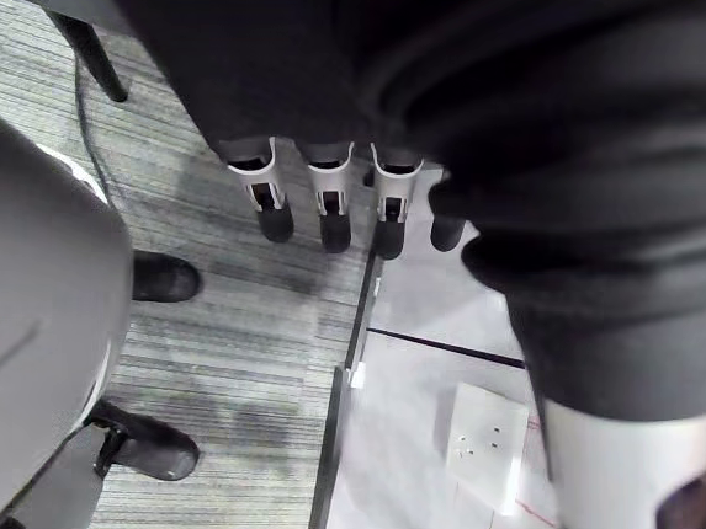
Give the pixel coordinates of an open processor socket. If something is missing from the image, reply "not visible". not visible
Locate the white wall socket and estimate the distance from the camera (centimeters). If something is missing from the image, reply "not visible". (x=487, y=438), 30.1 centimetres
